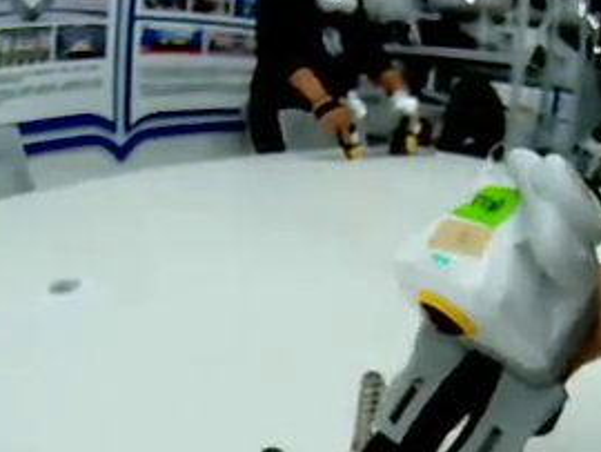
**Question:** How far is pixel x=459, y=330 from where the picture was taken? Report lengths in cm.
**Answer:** 16.8 cm

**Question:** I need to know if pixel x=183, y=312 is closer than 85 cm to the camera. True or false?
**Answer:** True

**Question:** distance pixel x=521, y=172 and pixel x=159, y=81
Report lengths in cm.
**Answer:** 239.4 cm

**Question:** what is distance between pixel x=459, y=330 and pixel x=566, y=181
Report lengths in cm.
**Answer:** 6.9 cm

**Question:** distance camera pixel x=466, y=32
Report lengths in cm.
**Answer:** 233.8 cm

